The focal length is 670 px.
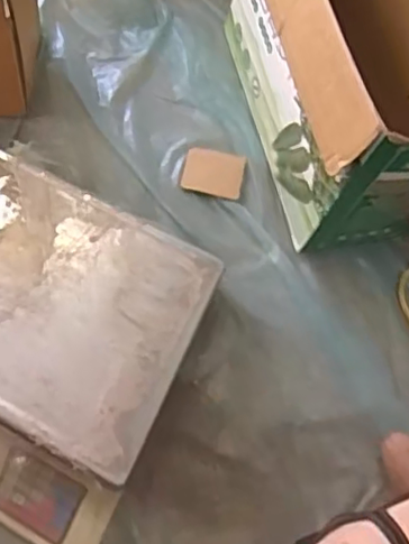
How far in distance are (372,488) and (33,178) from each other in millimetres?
459

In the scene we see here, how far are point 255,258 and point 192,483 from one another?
0.246 m

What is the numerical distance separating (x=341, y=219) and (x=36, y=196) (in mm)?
325

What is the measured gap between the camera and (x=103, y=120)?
0.855 meters

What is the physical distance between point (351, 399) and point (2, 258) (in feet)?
1.274

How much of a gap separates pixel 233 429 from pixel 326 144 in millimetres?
307

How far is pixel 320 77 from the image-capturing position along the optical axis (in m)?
0.655

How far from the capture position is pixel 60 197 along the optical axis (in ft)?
2.286

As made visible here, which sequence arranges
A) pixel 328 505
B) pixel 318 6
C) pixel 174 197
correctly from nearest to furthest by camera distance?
1. pixel 318 6
2. pixel 328 505
3. pixel 174 197

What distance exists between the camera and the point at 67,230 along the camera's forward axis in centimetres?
68.7

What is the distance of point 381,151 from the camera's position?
60.5 centimetres

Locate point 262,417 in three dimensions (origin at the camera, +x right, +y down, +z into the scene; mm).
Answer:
(56, 143, 755)

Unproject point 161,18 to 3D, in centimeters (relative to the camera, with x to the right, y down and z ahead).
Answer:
(-5.9, -36.4, 92.6)

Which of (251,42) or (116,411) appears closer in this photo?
(116,411)

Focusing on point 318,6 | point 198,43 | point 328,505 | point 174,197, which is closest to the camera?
point 318,6

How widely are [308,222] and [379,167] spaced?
0.462 ft

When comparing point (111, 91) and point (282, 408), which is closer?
point (282, 408)

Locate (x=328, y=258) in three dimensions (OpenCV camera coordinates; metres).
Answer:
(0.143, -0.020, 0.832)

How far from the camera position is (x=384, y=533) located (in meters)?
0.644

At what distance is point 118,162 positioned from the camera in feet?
2.717

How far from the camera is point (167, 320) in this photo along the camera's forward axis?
66.9 cm

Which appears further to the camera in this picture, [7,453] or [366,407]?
[366,407]

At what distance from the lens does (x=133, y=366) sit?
0.653 m
